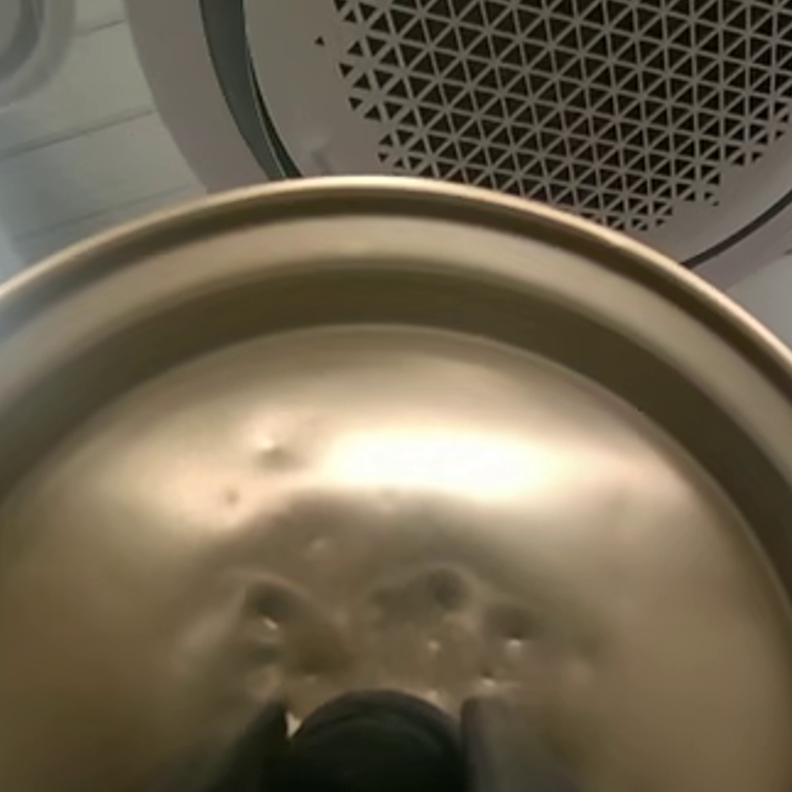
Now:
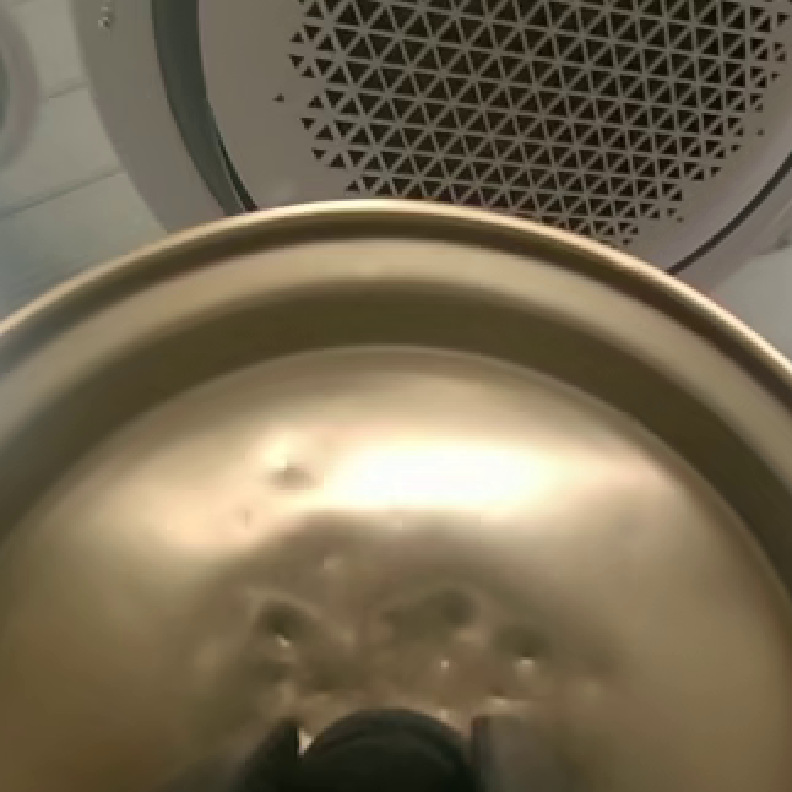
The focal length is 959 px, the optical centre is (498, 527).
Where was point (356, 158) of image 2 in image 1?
[392, 111]
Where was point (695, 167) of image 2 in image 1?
[736, 151]
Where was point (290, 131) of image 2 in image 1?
[327, 77]
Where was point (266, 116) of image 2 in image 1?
[304, 61]
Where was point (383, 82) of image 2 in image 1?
[426, 34]
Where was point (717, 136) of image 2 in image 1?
[761, 120]
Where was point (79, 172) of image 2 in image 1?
[110, 110]
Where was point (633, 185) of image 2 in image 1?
[672, 164]
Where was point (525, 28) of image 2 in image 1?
out of view
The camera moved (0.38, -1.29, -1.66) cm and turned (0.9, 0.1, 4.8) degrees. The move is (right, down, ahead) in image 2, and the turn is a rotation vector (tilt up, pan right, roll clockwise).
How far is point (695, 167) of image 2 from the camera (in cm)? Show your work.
Match in image 1: (736, 151)
Lens distortion: small
Corrected for the turn = (736, 151) rotated by (-0.9, -0.1, -4.8) degrees = (701, 150)
Parallax in y = 150 − 167 = -17 px
Pixels from centre = 150 − 527 = -377 px
Depth = (focal length × move down − pixels from centre × move ahead) / parallax = (959 × (-1.29) − (-377) × (-1.66)) / (-17) = (-1237.11 − 625.82) / (-17) = -1862.93 / (-17) = 109.6 cm
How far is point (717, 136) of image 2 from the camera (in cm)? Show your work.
Match in image 1: (761, 120)
Lens distortion: small
Corrected for the turn = (761, 120) rotated by (-0.9, -0.1, -4.8) degrees = (723, 118)
Parallax in y = 118 − 136 = -18 px
Pixels from centre = 118 − 527 = -409 px
Depth = (focal length × move down − pixels from centre × move ahead) / parallax = (959 × (-1.29) − (-409) × (-1.66)) / (-18) = (-1237.11 − 678.94) / (-18) = -1916.05 / (-18) = 106.4 cm
